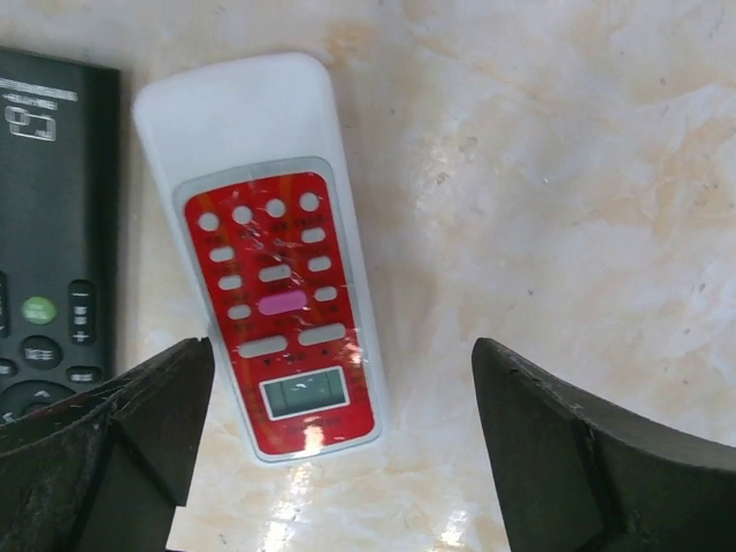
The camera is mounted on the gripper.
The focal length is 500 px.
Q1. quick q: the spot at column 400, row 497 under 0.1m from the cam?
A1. no

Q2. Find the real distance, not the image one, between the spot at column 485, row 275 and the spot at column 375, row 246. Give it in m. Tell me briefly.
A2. I'd say 0.041m.

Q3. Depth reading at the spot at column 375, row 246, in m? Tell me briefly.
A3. Roughly 0.167m from the viewpoint.

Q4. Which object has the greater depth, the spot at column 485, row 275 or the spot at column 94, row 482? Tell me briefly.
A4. I think the spot at column 485, row 275.

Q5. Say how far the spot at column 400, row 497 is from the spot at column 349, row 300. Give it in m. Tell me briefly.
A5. Roughly 0.106m.

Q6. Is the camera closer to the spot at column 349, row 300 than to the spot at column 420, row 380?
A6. yes

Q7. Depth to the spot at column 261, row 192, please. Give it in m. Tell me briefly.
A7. Looks like 0.137m.

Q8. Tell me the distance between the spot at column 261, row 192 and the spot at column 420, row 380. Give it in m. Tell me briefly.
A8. Best guess: 0.096m.

